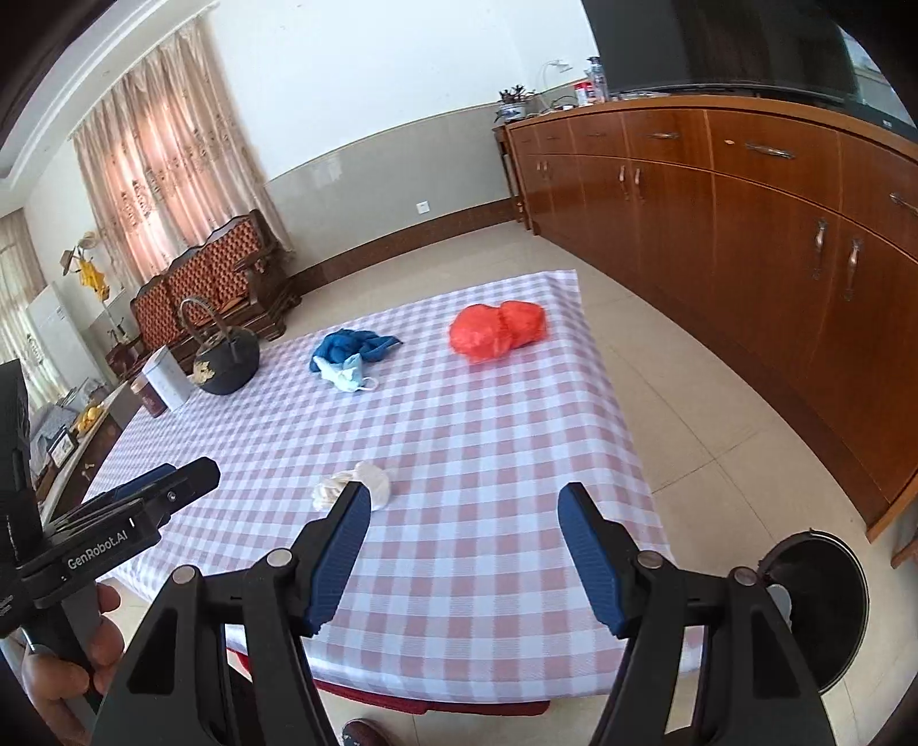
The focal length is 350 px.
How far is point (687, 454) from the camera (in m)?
0.690
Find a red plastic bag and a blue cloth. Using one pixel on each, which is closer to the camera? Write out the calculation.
Red plastic bag: at (479, 335), depth ≈ 35.1 cm
Blue cloth: at (342, 343), depth ≈ 44.4 cm
Comparison: 35.1 < 44.4
Answer: red plastic bag
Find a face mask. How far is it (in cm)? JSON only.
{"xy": [345, 374], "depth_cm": 39.7}
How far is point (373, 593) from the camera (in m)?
0.214
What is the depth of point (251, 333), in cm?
55.4
